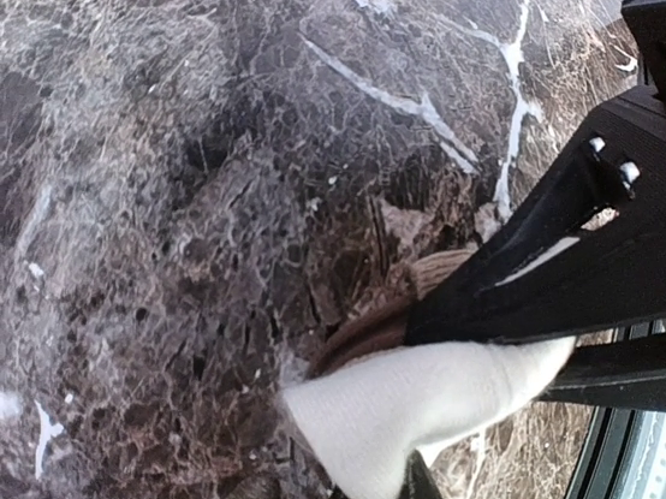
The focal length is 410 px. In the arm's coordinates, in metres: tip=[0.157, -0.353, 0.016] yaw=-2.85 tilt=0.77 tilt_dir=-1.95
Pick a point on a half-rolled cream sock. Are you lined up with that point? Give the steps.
Half-rolled cream sock: at (402, 401)
Where the gripper would land if lowered straight down: (359, 451)
Offset right in the image ≈ -0.006 m (measured in the arm's xy plane; from this camera angle, the point appears right of the landing spot)
Offset up in the image ≈ 0.019 m
Image right, in the arm's axes = (cos(yaw), sin(yaw)) = (cos(-2.85), sin(-2.85)) = (-0.958, -0.287)
Image up, in the arm's axes = (-sin(yaw), cos(yaw)) = (0.287, -0.958)
Move = offset right · image right + offset up · image up = -0.006 · (-0.958, -0.287) + 0.019 · (0.287, -0.958) = (0.011, -0.016) m
Goal = tip + move = (0.157, -0.353) + (0.011, -0.016) = (0.168, -0.369) m
Length of the move = √(0.011² + (-0.016)²) = 0.019 m
Lined up (within 0.02 m)? 0.019 < 0.02, so yes
